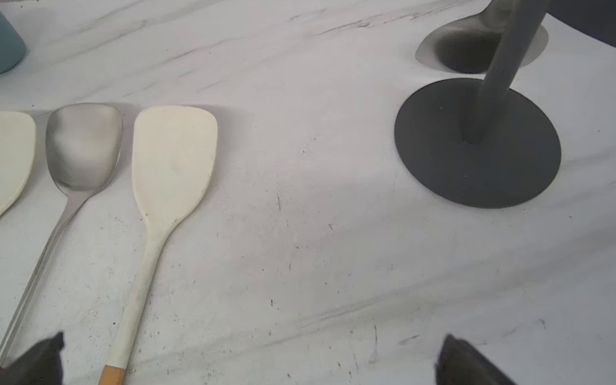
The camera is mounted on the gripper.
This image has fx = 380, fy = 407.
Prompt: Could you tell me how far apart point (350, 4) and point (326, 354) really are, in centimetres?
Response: 39.2 cm

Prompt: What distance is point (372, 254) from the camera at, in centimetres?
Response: 34.4 cm

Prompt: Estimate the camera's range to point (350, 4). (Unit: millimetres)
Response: 490 mm

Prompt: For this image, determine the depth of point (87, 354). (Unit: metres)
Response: 0.317 m

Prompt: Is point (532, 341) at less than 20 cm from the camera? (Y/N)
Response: N

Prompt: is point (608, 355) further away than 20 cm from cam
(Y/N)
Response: Y

